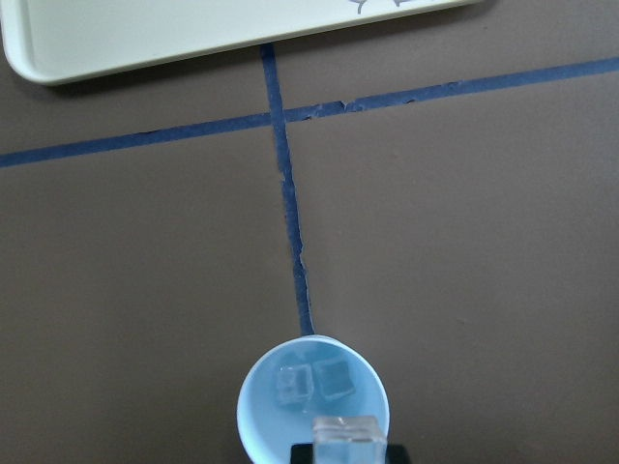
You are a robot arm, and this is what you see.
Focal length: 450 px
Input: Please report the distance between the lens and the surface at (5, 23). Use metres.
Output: Approximately 0.336 m.
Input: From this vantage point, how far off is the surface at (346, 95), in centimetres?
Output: Approximately 32.6 cm.
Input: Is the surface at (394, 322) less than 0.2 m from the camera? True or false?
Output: False.
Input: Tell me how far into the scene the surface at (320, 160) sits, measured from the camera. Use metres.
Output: Approximately 0.323 m.
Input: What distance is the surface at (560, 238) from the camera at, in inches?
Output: Approximately 12.2 in.
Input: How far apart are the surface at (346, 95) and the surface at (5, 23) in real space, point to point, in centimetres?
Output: Approximately 26.4 cm.
